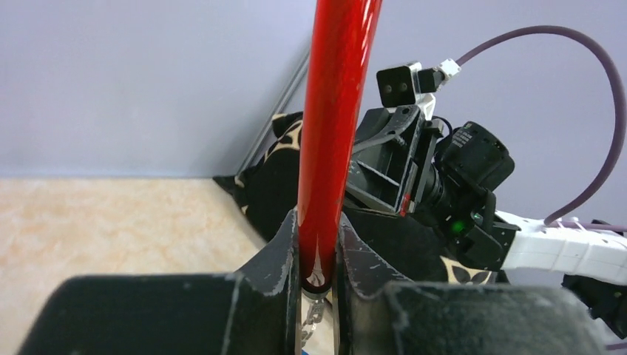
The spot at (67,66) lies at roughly 0.51 metres from the camera.
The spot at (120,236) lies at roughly 0.54 metres from the camera.
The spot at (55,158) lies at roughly 0.58 metres from the camera.
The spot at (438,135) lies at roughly 0.29 metres from the camera.
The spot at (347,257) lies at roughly 0.09 metres from the camera.
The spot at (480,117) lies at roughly 0.76 metres from the camera.
